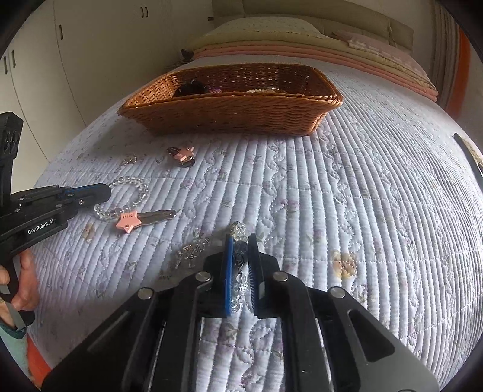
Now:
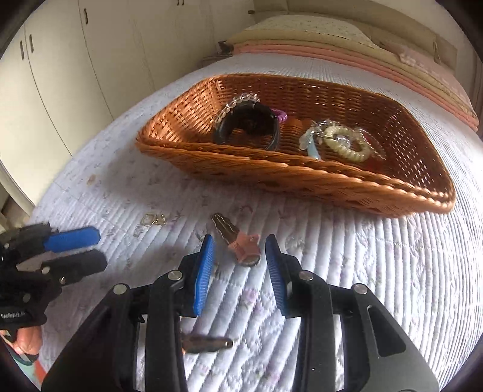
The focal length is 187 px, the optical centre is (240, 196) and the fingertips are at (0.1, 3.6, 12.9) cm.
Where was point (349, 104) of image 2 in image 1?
[269, 76]
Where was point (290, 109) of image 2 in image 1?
[225, 88]
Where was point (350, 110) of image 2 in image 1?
[271, 80]
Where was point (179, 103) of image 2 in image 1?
[146, 90]
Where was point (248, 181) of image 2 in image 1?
[190, 128]
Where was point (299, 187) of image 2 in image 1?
[222, 121]
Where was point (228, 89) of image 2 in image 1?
[180, 81]
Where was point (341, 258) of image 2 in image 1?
[254, 156]
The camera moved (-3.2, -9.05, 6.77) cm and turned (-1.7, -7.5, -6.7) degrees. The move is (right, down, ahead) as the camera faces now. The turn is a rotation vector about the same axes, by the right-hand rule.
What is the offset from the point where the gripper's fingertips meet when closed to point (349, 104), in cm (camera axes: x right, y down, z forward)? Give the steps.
Same point in image 1: (269, 76)
Lens distortion: too large to triangulate
Depth ≈ 19.4 cm
Right of the camera ≈ 14.4 cm
Down from the camera ≈ -12.3 cm
Offset = (right, down, depth) − fingertips = (14.4, -12.3, 19.4) − (0.1, 3.6, 12.9) = (14.3, -15.9, 6.5) cm
Between the fingers? no
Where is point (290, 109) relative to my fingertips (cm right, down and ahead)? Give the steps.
Same point in image 1: (225, 88)
Lens distortion: too large to triangulate
Depth ≈ 22.9 cm
Right of the camera ≈ 6.9 cm
Down from the camera ≈ -11.9 cm
Offset = (right, down, depth) − fingertips = (6.9, -11.9, 22.9) − (0.1, 3.6, 12.9) = (6.8, -15.5, 10.0) cm
Between the fingers? no
